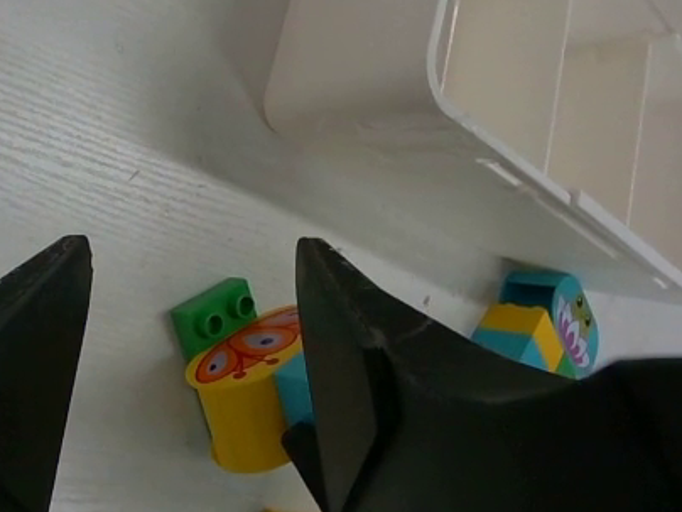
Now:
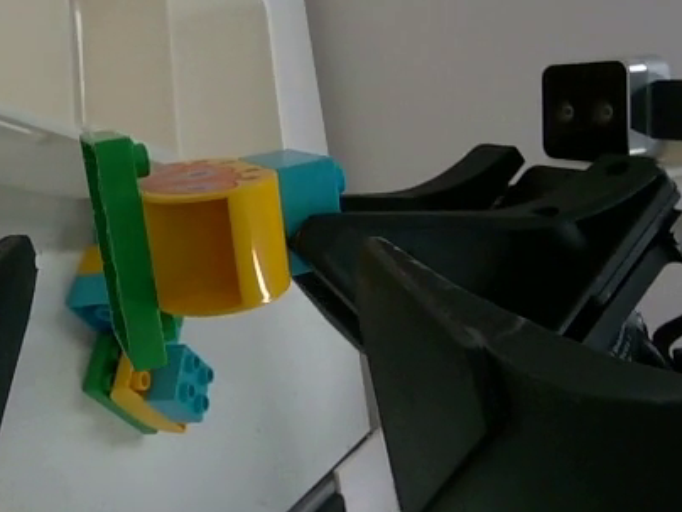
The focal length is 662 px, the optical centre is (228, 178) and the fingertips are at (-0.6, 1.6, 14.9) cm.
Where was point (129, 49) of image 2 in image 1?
[589, 124]
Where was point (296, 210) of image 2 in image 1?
out of view
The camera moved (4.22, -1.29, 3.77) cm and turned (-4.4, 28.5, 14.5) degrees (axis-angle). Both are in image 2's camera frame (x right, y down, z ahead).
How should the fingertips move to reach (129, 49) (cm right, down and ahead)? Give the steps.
Match in image 1: (589, 124)
Lens distortion: small
Corrected for the turn = (589, 124) rotated by (4.4, -28.5, -14.5) degrees = (206, 41)
Parallax in x = 206 - 129 = 77 px
Pixels from centre = 206 - 228 = -22 px
Depth = (focal length * move right - pixels from centre * move ahead) / parallax = (662 * 4.22 - (-22) * 3.77) / 77 = (2793.64 - (-82.94)) / 77 = 2876.58 / 77 = 37.4 cm
Right of the camera = (x - centre x) * depth / focal length = (129 - 228) * 37.4 / 662 = -5.6 cm
Down from the camera = (y - centre y) * depth / focal length = (49 - 178) * 37.4 / 662 = -7.3 cm
Offset = (right, down, depth) - fingertips = (-5.6, -7.3, 37.4) - (-0.6, 1.6, 14.9) = (-5.0, -8.9, 22.5) cm
Would closing now pinch that exact spot? no
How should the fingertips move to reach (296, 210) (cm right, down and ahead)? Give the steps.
Match in image 1: out of view, so can't triangulate
Depth: about 18.8 cm
Right of the camera = (x - centre x) * depth / focal length = (296 - 228) * 18.8 / 662 = 1.9 cm
Down from the camera = (y - centre y) * depth / focal length = (210 - 178) * 18.8 / 662 = 0.9 cm
Offset = (right, down, depth) - fingertips = (1.9, 0.9, 18.8) - (-0.6, 1.6, 14.9) = (2.5, -0.7, 3.9) cm
Would closing now pinch that exact spot? no
